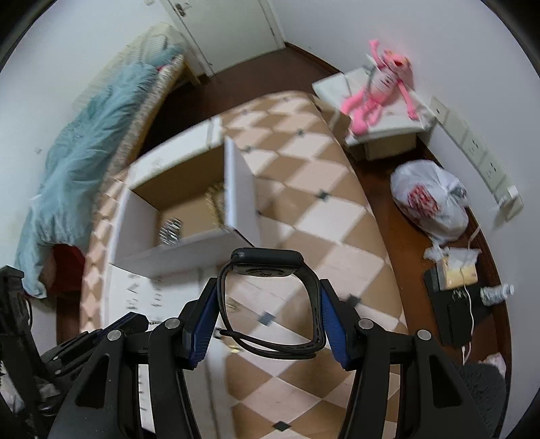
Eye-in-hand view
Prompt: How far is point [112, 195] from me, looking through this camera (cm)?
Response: 41.7 cm.

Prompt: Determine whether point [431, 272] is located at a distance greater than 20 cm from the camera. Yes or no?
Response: Yes.

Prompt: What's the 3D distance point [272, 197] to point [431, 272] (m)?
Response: 0.569 m.

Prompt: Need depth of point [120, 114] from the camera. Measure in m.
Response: 0.586 m.

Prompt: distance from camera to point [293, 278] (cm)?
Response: 20.0 cm.

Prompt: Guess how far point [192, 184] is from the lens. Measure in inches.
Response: 10.7 in.

